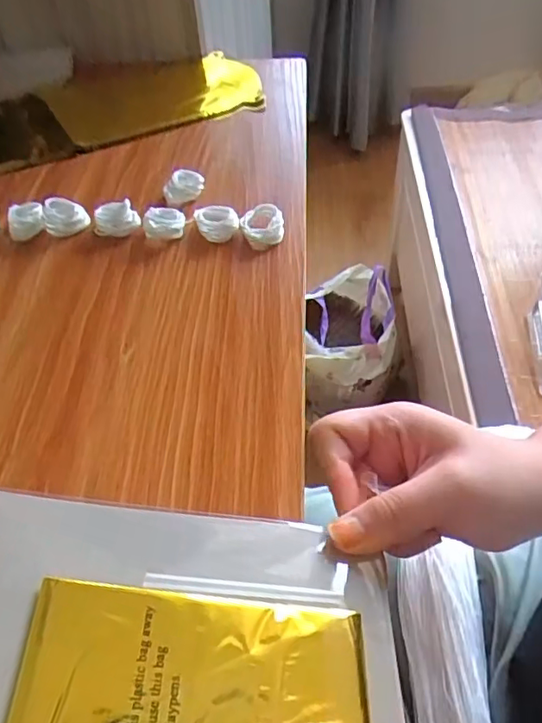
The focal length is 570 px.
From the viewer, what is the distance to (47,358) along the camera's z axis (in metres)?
0.315

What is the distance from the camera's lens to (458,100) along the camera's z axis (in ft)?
6.682

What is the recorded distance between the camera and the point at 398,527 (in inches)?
9.70

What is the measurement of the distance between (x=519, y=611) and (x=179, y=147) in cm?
42.7

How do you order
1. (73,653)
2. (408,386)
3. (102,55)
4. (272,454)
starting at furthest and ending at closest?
(408,386) → (102,55) → (272,454) → (73,653)

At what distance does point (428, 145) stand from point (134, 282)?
33.23 inches

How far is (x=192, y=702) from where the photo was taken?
0.630 ft

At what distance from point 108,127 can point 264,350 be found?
41.1cm

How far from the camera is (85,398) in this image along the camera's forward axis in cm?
29.9

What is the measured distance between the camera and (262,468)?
0.884 feet

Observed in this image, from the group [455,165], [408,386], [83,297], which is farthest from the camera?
[408,386]

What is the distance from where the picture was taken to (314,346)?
107.9 cm

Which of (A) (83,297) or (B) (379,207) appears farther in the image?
(B) (379,207)

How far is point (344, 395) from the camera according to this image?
107.7cm

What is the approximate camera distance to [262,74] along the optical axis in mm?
529

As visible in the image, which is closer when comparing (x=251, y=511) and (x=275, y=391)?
(x=251, y=511)

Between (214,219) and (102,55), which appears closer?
(214,219)

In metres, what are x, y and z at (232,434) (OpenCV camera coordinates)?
(-0.019, 0.037, 0.284)

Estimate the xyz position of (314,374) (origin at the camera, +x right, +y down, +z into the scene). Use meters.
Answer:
(0.082, 0.024, 1.068)

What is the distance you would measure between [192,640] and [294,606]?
4.2 centimetres

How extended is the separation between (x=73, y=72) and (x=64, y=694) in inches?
21.43

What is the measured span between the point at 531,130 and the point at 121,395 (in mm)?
1079

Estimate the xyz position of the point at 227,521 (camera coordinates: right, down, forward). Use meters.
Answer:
(-0.019, 0.069, 0.244)
